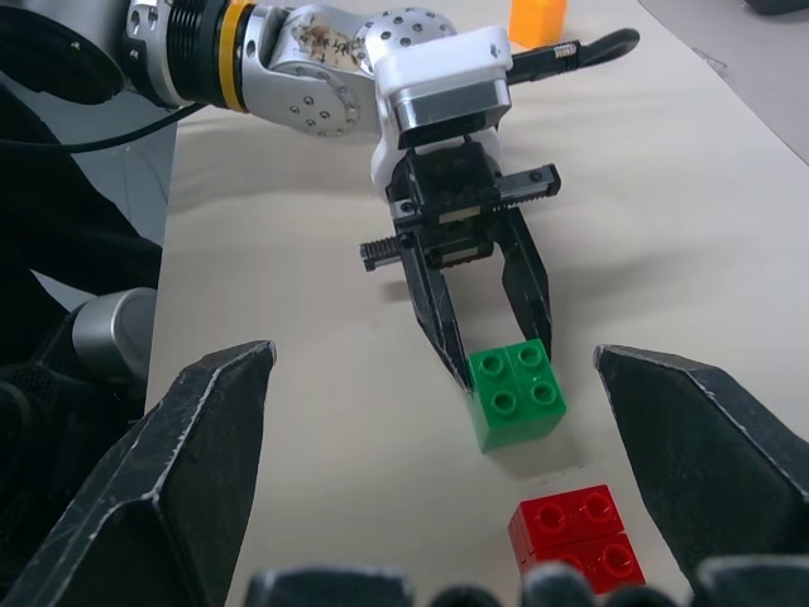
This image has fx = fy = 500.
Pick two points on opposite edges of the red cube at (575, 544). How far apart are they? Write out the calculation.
Physical size: about 3.9 cm
Opposite edges: (516, 558), (624, 533)
Size in the image = sqrt((624 - 516)^2 + (558 - 533)^2) = 111 px
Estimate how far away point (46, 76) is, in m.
0.256
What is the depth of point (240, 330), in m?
0.249
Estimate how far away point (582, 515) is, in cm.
16.2
